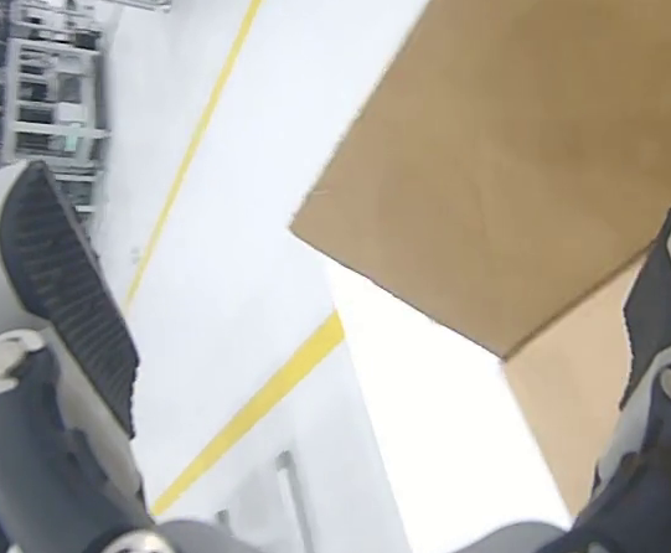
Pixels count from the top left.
How far back from the spot at pixel x=583, y=406 is the spot at pixel x=241, y=511 along the optical axis?
[a] 0.656 m
[b] 1.217 m
[c] 4.191 m
[d] 2.259 m
Answer:
[d]
How far back from the spot at pixel x=648, y=70 is the spot at pixel x=231, y=67 along the optical axis?
[a] 5.203 m
[b] 2.421 m
[c] 1.127 m
Answer:
[b]
How far back from the spot at pixel x=661, y=464 is the spot at pixel x=294, y=310 along the optical axis?
[a] 2.030 m
[b] 3.832 m
Answer:
[a]
I want to know how far the spot at pixel x=58, y=542 is from the camera.
[a] 0.071 m
[b] 0.033 m
[c] 0.015 m
[d] 0.154 m
Answer:
[a]
